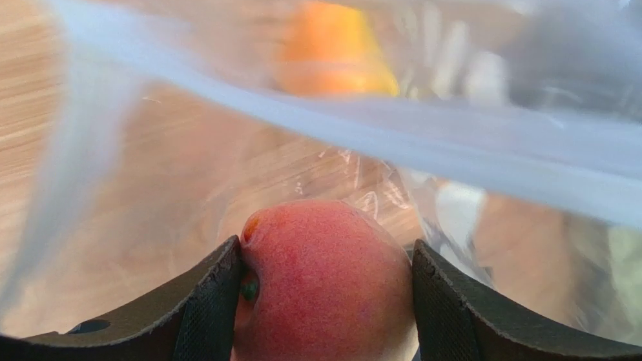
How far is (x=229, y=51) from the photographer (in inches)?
9.85

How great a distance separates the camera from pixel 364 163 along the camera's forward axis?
0.966 ft

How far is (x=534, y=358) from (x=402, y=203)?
0.834 ft

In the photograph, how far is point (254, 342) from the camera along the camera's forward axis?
135 mm

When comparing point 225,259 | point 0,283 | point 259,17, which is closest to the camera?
point 225,259

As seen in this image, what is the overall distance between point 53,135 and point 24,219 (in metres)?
0.044

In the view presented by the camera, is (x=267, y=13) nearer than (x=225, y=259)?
No

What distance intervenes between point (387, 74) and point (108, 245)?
20.0 centimetres

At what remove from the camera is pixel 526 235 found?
37.1 cm

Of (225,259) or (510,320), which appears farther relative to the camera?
(225,259)

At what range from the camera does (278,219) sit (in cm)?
15.6

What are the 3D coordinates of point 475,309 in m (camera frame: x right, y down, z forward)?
(0.032, 0.027, 0.086)

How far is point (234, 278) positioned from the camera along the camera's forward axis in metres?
0.130

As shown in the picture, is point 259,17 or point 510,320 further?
point 259,17

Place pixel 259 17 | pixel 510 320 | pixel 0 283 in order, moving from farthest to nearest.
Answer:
pixel 259 17
pixel 0 283
pixel 510 320

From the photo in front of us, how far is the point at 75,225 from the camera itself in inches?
8.72

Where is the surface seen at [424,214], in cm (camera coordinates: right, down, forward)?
(7.7, 2.5, 31.1)

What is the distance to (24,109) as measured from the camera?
21.0cm

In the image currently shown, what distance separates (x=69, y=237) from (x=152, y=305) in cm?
16.4

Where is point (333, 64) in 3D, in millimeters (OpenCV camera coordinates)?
(8, -74, 272)

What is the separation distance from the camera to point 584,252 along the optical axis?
375 mm

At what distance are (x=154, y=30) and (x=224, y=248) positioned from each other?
15.5 cm
